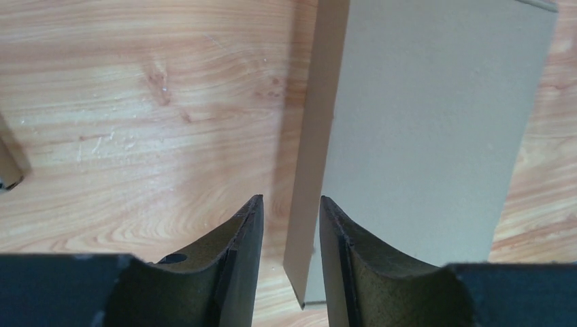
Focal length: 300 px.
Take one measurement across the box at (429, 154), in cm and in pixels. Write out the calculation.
Real size ~ 18.9 cm
Edge pixels: (301, 137), (513, 165)
Apparent size = sqrt((513 - 301)**2 + (165 - 137)**2) = 214 px
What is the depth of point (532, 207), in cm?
36.7
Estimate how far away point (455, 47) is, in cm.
21.6
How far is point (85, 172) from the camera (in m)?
0.222
